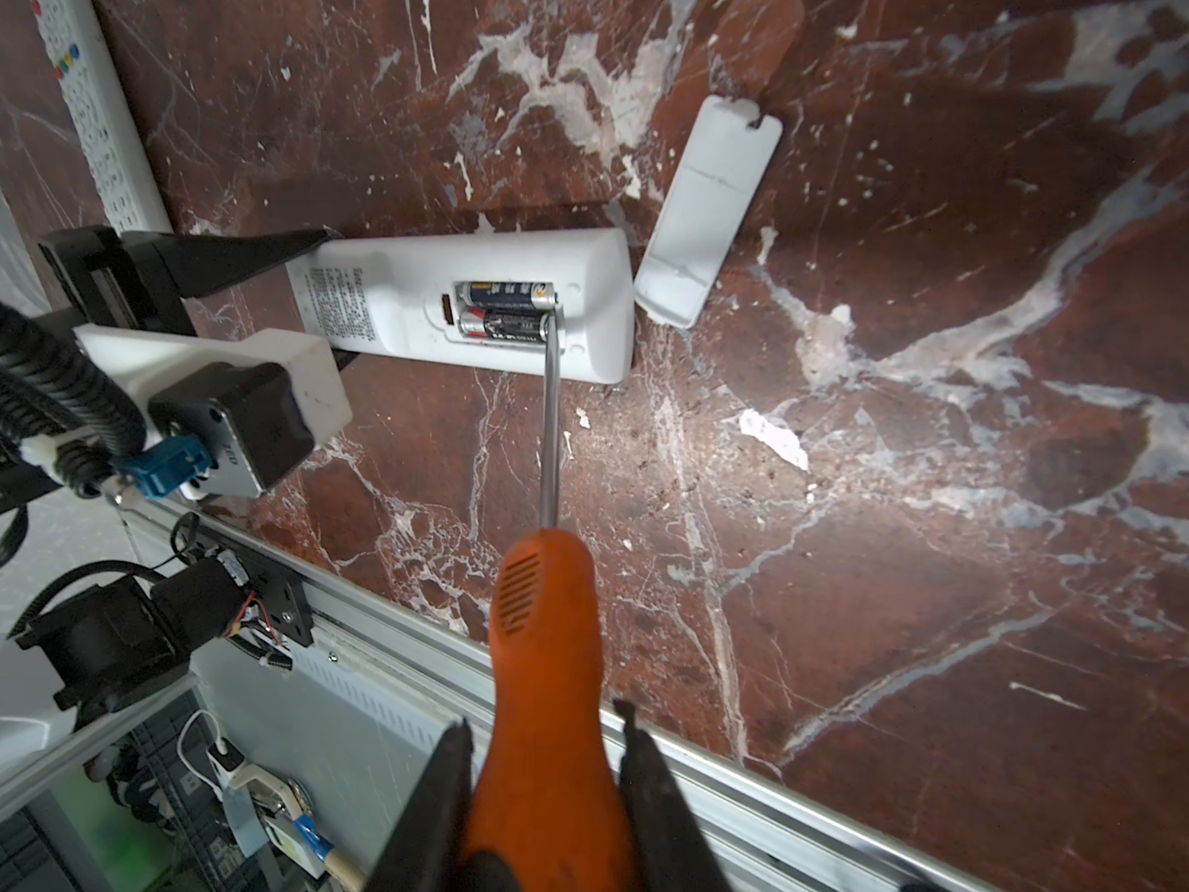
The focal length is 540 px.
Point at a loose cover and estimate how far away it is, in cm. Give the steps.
Location: (704, 203)
Opposite edges: (668, 195), (739, 225)
Size in the image = √((739 - 668)² + (225 - 195)²) = 77 px
Physical size ≈ 2.4 cm
Depth = focal length × physical size / size in the image = 540 × 2.4 / 77 = 16.8 cm
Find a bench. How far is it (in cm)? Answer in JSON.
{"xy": [953, 542], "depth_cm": 16.1}
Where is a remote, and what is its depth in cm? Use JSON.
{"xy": [374, 310], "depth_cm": 24.0}
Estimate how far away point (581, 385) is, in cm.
21.7
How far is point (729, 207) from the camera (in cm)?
16.0
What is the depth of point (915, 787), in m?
0.196
